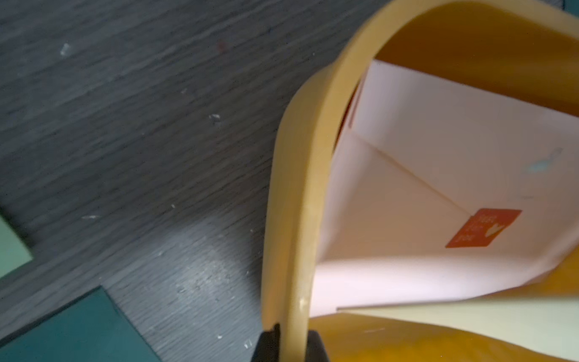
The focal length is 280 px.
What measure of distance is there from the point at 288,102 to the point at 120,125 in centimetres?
6.8

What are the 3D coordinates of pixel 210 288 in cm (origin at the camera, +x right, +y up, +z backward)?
(-3.8, -4.8, -13.4)

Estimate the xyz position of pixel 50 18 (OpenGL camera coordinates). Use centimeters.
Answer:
(-7.8, 4.9, -9.1)

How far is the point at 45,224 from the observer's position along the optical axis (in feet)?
0.34

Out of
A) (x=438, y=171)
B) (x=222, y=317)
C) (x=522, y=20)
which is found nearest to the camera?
(x=522, y=20)

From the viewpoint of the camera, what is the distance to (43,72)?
0.09 m

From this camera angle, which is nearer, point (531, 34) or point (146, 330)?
point (531, 34)

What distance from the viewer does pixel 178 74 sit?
109 mm

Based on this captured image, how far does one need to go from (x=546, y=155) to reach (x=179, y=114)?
0.15m

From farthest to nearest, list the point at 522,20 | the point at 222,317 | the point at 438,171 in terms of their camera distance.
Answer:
the point at 222,317, the point at 438,171, the point at 522,20

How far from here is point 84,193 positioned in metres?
0.10

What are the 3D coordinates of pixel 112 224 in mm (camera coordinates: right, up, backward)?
(-71, -16, -111)

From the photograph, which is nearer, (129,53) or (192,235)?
(129,53)

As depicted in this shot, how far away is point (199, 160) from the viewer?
0.12 meters

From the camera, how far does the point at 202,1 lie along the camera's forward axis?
0.11m

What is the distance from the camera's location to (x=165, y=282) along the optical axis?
0.408ft

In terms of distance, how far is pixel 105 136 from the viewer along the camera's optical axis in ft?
0.34

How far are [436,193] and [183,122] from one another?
10.4 cm

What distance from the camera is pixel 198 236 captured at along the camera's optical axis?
0.13 metres

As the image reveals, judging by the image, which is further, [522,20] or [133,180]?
[133,180]

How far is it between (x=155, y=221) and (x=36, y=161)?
4.4 cm

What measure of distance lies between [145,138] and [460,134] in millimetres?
116

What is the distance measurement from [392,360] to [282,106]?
0.464 ft
